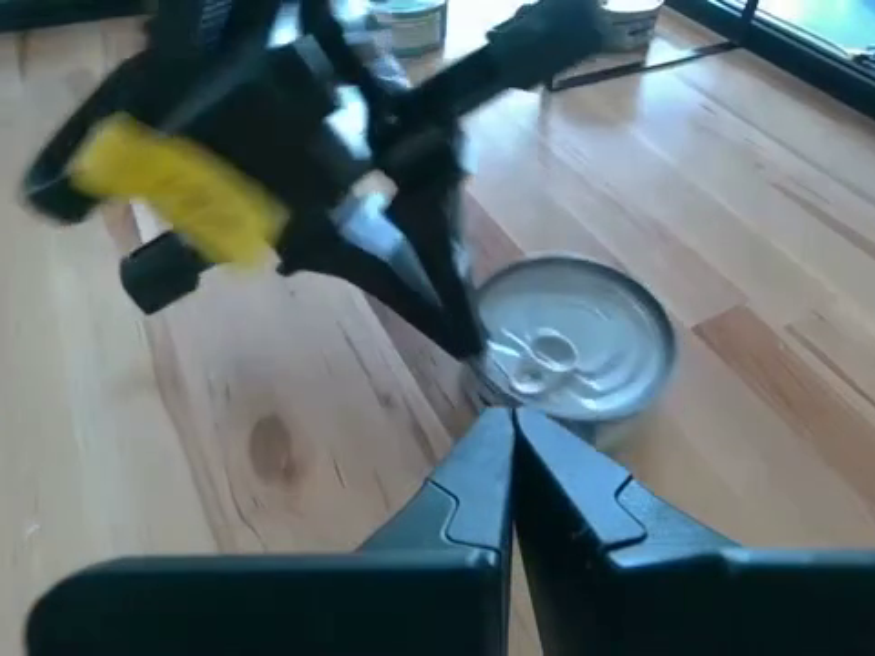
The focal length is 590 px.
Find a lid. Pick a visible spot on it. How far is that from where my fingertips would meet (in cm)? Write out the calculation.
Where the fingertips would meet: at (518, 430), depth ≈ 10.9 cm
Lid: at (578, 358), depth ≈ 25.1 cm
Forward = object depth - fingertip depth = 25.1 - 10.9 = 14.2 cm
Right of the fingertips ≈ 3.9 cm
Down from the fingertips ≈ -0.6 cm
Straight-line distance = √(forward² + right² + down²) = √(14.2² + 3.9² + (-0.6)²) = 14.7 cm
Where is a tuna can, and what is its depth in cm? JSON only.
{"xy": [638, 26], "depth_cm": 47.5}
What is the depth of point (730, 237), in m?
0.336
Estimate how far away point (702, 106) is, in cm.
43.6
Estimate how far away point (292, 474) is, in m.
0.226
